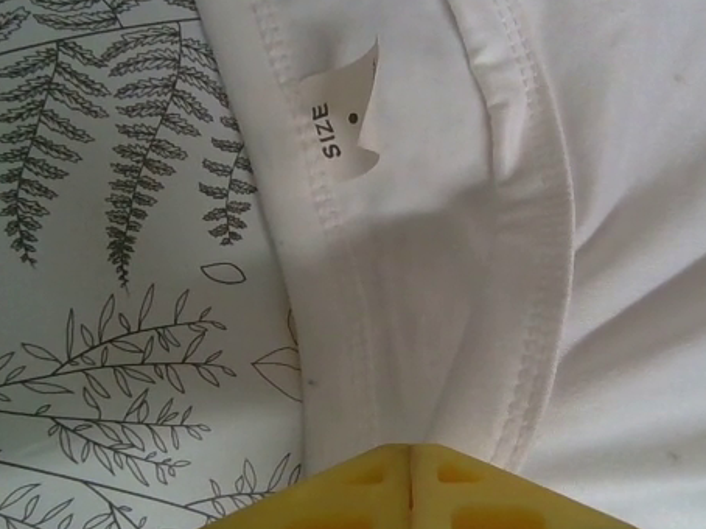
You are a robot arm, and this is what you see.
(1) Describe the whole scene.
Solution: A white garment is spread out with its collar and a small curled tag visible. Under it on the left is a pale surface printed with dark ferns and leafy branches. Yellow gripper jaws come in from the bottom of the view.
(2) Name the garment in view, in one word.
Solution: Shirt
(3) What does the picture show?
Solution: A white garment with a neck tag lies on a surface printed with leafy plants, with yellow gripper jaws at the bottom edge.
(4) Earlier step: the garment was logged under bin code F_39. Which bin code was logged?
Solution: F_39
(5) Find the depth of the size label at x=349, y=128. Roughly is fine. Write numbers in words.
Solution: Fourteen centimetres
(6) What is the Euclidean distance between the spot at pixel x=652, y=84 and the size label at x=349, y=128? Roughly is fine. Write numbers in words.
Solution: Nine centimetres
